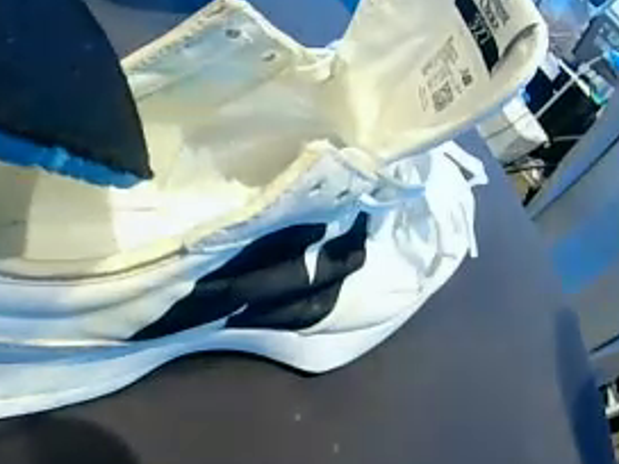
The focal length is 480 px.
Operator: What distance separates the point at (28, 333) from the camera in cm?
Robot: 10.6
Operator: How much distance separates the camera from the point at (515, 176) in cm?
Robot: 227.2
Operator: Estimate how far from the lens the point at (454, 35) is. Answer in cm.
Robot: 15.0
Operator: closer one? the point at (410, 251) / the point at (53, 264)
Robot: point at (53, 264)
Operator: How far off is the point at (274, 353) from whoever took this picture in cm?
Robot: 19.8
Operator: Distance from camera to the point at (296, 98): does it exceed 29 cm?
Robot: no
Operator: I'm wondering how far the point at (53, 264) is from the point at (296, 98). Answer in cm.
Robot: 11.3
